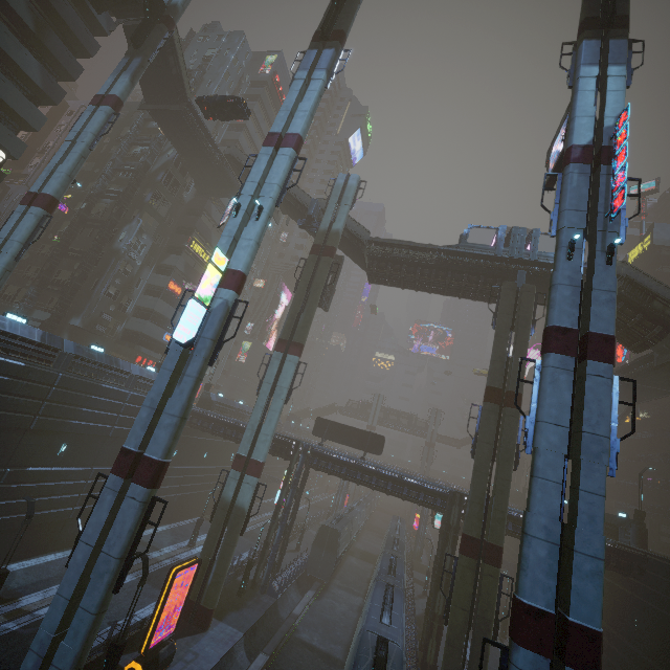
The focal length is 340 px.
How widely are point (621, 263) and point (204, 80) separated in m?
51.1

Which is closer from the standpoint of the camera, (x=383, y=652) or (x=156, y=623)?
(x=383, y=652)

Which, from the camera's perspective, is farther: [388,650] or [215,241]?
[215,241]

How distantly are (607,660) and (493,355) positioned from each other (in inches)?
978

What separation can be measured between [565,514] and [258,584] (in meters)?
32.8

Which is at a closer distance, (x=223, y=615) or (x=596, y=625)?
(x=596, y=625)

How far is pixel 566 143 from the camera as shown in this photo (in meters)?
15.5

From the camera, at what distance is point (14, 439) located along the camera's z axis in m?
20.1

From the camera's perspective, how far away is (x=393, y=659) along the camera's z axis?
14914 mm

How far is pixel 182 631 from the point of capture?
20.0 metres

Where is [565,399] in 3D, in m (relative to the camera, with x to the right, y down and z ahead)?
(7.95, 2.22, 11.54)

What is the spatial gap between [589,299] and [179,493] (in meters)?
39.8

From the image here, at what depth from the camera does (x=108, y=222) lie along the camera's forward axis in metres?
35.9

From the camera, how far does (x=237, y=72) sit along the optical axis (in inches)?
1839

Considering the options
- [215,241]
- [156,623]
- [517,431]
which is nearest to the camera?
[156,623]

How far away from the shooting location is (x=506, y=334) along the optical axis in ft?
75.8

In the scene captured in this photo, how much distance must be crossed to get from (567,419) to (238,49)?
5845cm

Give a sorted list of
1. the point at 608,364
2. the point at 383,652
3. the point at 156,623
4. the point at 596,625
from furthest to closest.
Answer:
the point at 156,623
the point at 383,652
the point at 608,364
the point at 596,625

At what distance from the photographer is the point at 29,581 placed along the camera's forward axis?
20234 mm

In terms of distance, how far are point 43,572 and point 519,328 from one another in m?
35.2

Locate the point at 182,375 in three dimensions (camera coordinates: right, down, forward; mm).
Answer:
(-6763, 1790, 14875)

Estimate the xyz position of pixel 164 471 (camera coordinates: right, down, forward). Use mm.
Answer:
(-7050, 5662, 13883)

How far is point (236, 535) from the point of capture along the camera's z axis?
2219 cm
